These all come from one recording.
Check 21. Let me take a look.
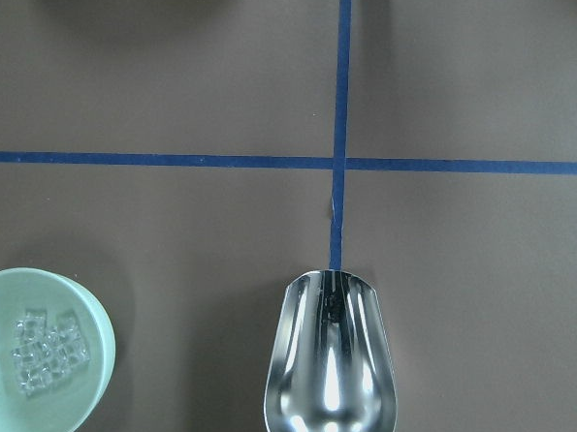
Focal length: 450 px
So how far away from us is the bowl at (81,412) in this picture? 35.1 cm
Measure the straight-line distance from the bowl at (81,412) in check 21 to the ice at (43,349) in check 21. 7.2 cm
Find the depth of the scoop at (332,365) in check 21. 34.4 cm
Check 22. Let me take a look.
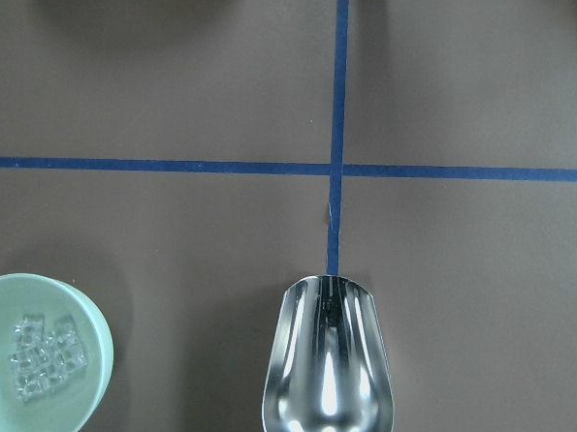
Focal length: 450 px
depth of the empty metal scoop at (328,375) 34.6 cm
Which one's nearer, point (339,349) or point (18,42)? point (339,349)
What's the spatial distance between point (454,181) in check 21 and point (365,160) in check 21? 7.4 cm
